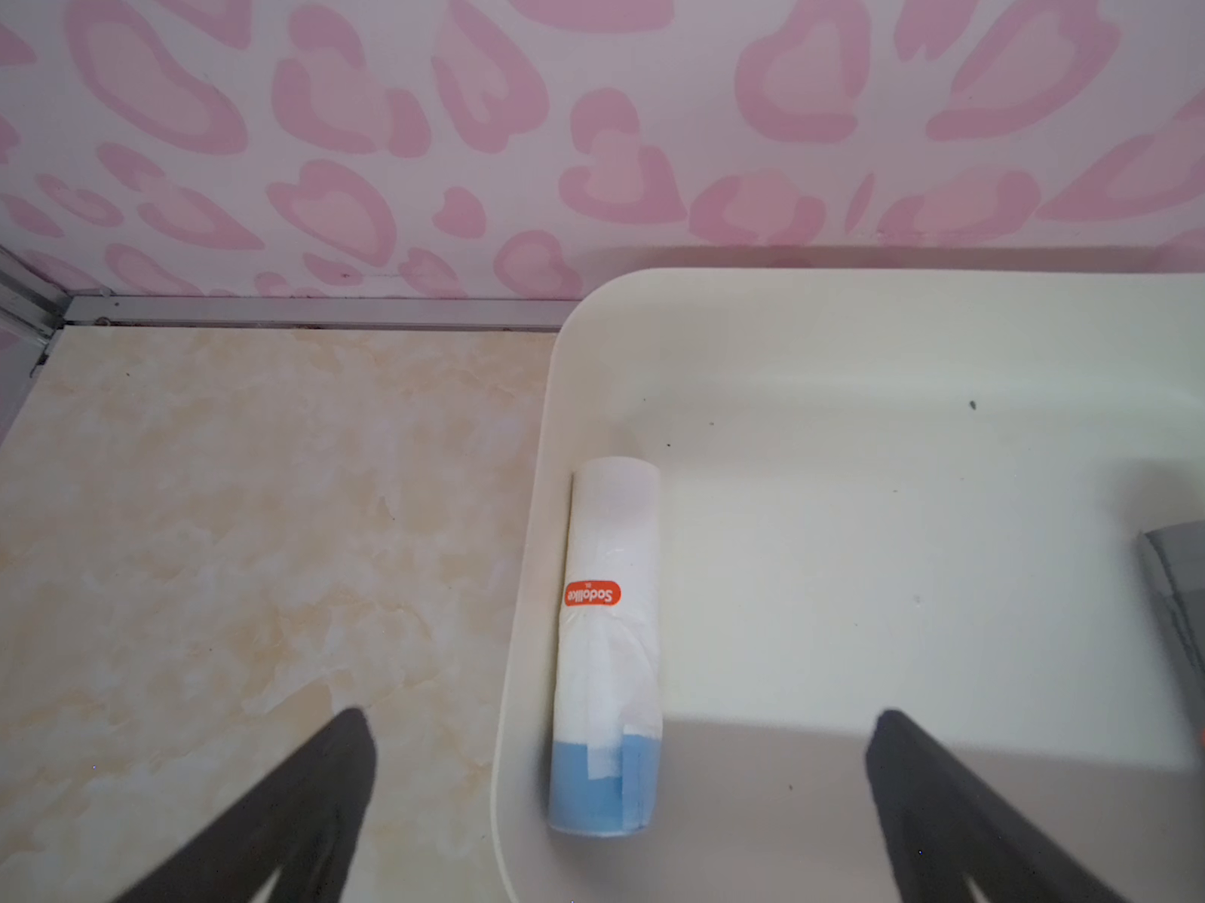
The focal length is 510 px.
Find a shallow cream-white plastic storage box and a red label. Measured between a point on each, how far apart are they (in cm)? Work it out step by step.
Shallow cream-white plastic storage box: at (919, 445), depth ~ 27.5 cm
Red label: at (593, 590), depth ~ 22.1 cm
Gap across the image ~ 18.5 cm
Depth gap = 27.5 - 22.1 = 5.4 cm
Straight-line distance = sqrt(gap across the image**2 + depth gap**2) = sqrt(18.5**2 + 5.4**2) = 19.3 cm
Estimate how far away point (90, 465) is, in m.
0.322
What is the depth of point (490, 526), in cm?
28.5
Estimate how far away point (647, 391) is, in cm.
29.8
